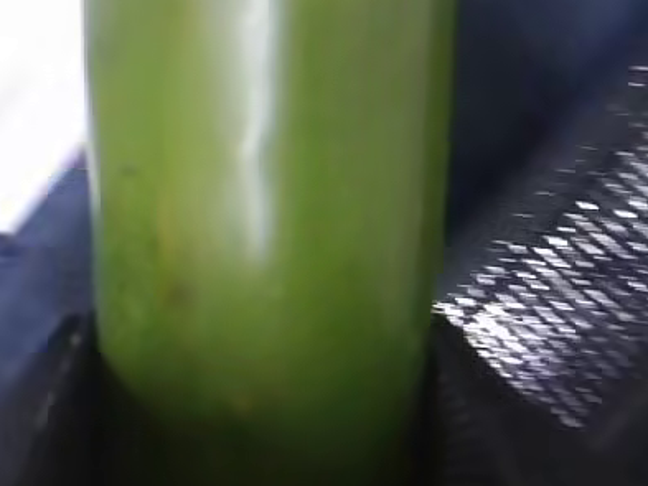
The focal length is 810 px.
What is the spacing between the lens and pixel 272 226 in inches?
3.47

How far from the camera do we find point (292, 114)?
0.278ft

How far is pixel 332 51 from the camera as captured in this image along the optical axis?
84 millimetres

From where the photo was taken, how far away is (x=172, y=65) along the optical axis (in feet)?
0.277

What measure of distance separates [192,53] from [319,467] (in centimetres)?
5.2

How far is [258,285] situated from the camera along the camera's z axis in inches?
3.55

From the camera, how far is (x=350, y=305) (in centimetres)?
9.4

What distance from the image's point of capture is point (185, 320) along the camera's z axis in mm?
93

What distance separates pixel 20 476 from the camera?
0.078m

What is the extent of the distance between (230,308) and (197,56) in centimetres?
2.8

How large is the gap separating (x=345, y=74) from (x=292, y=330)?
29 millimetres

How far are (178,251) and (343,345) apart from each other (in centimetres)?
2.2

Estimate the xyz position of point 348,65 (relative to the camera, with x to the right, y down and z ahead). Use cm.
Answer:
(0.3, -1.9, 8.5)

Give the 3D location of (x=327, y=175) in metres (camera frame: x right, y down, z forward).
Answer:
(0.000, -0.007, 0.088)

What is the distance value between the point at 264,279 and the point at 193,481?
1.13 inches

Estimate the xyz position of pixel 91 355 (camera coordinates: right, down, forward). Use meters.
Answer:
(-0.031, 0.015, 0.109)

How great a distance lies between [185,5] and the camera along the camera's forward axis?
8.2 cm
